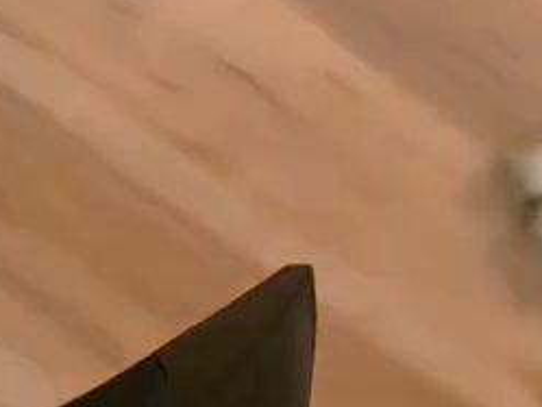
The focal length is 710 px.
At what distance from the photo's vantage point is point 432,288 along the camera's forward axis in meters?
0.180

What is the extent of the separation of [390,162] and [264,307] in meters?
0.090

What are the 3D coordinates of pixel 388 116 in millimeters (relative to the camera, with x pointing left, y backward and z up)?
(-29, -169, 21)

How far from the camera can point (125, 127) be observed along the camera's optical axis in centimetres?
18.1

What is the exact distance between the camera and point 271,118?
0.174 metres

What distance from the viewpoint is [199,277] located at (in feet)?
0.622

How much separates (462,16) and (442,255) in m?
0.060

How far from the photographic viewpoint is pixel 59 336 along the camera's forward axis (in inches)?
7.92

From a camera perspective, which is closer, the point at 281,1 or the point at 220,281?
the point at 281,1

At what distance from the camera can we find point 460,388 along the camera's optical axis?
0.187m

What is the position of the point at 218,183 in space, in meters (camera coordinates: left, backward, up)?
(0.012, -0.181, 0.005)

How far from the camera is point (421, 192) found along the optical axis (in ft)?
0.567

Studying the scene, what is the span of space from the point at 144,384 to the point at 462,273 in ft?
0.399

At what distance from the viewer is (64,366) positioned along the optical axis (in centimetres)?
20.4

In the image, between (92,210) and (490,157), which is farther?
(92,210)

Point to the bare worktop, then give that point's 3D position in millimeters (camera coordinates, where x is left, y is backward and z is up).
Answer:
(31, 64), at (55, -180, 33)

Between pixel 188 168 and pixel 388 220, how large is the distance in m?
0.051
